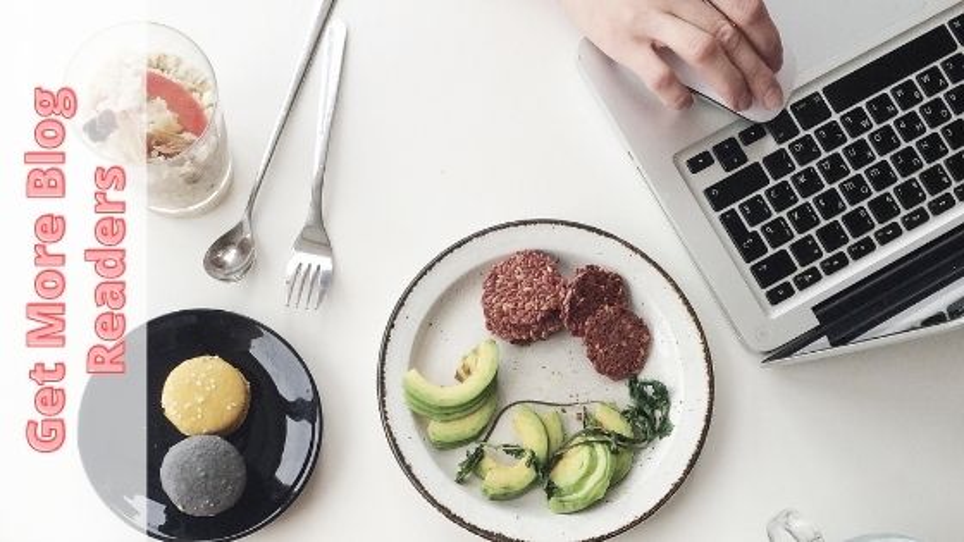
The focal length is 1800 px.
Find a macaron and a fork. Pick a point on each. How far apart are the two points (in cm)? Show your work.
Macaron: at (205, 396), depth ≈ 115.0 cm
Fork: at (312, 233), depth ≈ 120.6 cm
Offset in the image plane ≈ 12.3 cm
Depth offset = 120.6 − 115.0 = 5.6 cm
Straight-line distance = √(offset in the image plane² + depth offset²) = √(12.3² + 5.6²) = 13.5 cm
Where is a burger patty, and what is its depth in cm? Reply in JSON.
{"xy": [524, 298], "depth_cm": 118.6}
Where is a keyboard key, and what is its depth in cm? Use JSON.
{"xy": [889, 69], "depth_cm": 121.0}
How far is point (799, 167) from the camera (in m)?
1.20
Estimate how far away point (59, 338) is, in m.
1.19
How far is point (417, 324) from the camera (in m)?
1.19
